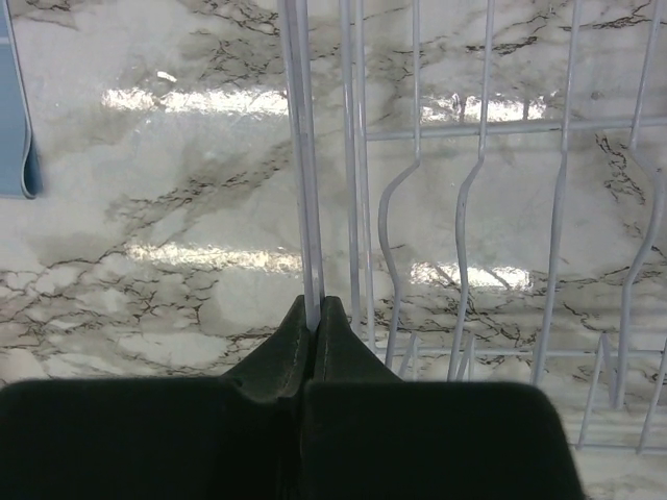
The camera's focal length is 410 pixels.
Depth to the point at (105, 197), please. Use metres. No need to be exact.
About 0.23m.
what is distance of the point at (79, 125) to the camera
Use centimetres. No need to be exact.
About 22cm.
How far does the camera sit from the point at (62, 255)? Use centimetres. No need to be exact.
About 25cm.
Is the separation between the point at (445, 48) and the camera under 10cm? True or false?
False.
